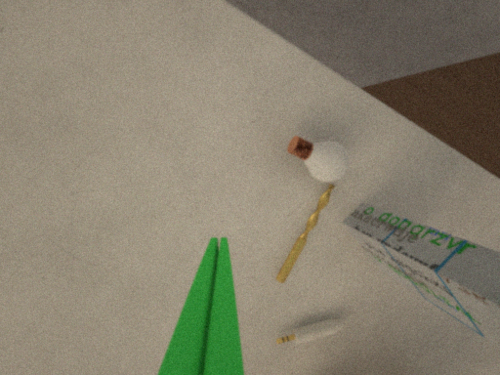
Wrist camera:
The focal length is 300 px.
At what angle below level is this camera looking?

73°

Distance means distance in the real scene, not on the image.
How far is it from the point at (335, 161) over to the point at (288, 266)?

8 cm

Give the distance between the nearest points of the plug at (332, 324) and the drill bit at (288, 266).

4 cm

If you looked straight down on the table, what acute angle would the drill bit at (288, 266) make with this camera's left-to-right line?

61°

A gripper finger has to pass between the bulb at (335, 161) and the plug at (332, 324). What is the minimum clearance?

11 cm

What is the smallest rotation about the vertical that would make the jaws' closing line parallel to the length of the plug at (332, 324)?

6°

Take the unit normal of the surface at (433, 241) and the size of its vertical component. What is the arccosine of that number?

90°

